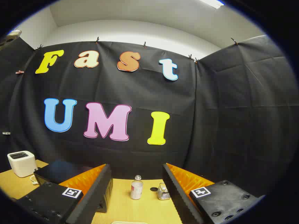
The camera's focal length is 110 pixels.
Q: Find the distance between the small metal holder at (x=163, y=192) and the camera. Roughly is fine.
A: Approx. 44 centimeters.
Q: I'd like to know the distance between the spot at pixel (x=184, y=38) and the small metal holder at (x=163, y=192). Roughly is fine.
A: Approx. 178 centimeters.
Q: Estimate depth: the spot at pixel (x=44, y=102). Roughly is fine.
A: Approx. 65 centimeters.
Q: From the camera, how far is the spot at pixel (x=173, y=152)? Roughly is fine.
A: Approx. 92 centimeters.
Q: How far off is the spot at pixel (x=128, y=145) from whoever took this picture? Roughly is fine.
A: Approx. 82 centimeters.
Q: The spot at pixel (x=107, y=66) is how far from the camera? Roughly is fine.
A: Approx. 83 centimeters.
